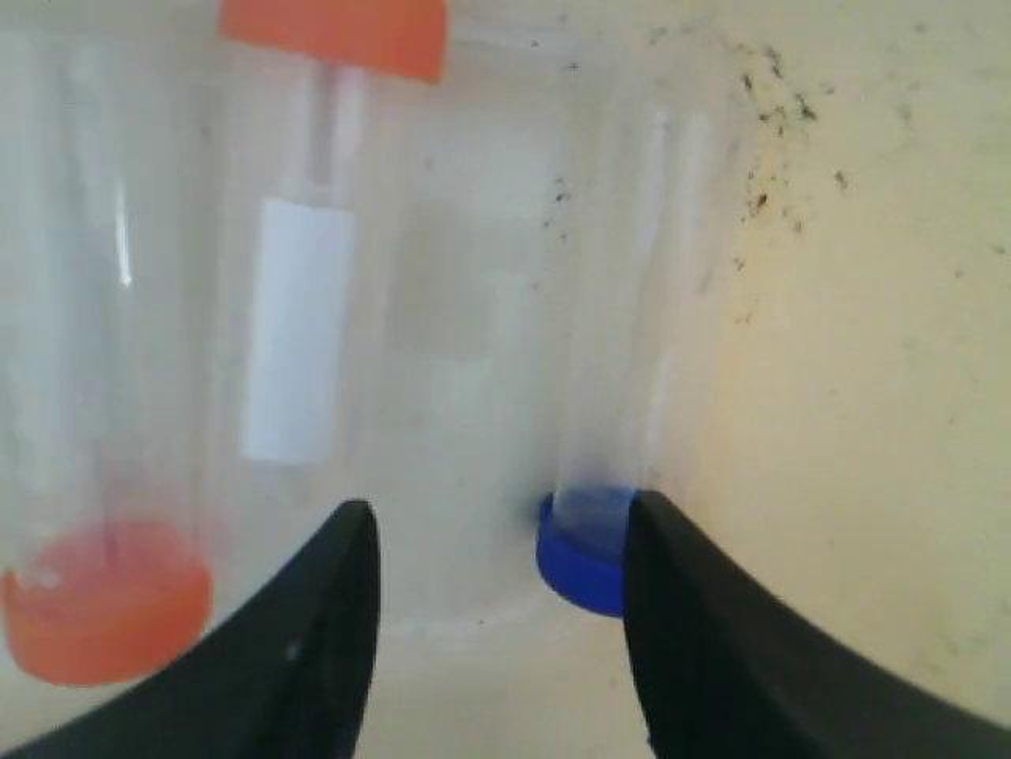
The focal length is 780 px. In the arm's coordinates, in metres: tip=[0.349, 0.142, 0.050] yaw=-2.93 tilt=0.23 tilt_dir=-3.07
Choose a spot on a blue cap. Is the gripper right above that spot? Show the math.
Blue cap: at (582, 552)
Spot straight below the gripper: (449, 419)
Error right in the image ≈ 0.024 m
Error up in the image ≈ -0.023 m
Image right, in the arm's axes = (cos(yaw), sin(yaw)) = (cos(-2.93), sin(-2.93)) = (-0.978, -0.210)
Image up, in the arm's axes = (-sin(yaw), cos(yaw)) = (0.210, -0.978)
Move = error right × image right + error up × image up = 0.024 × (-0.978, -0.210) + (-0.023) × (0.210, -0.978) = (-0.028, 0.017) m
Goal = tip + move = (0.349, 0.142) + (-0.028, 0.017) = (0.321, 0.159) m
Length of the move = √((-0.028)² + 0.017²) = 0.033 m
Lined up (within 0.02 m)? 0.033 ≥ 0.02, so no
